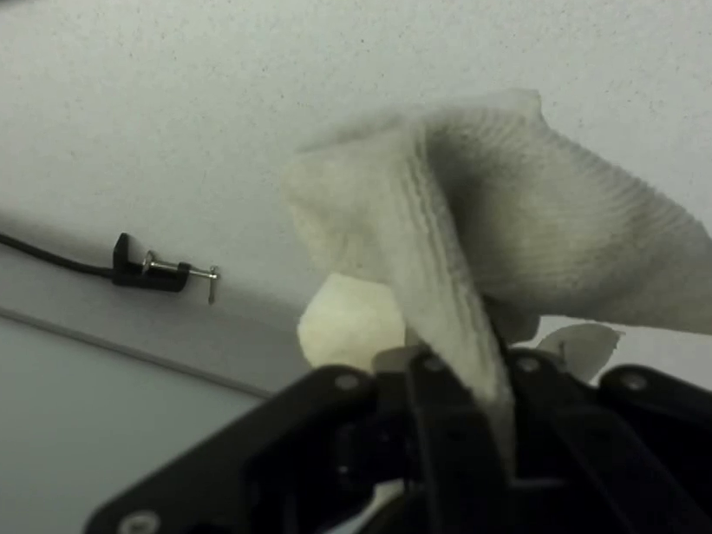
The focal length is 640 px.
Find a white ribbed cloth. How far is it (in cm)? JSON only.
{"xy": [584, 255], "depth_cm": 13.5}
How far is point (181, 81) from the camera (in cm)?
60.9
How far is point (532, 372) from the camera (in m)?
0.12
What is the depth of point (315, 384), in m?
0.12
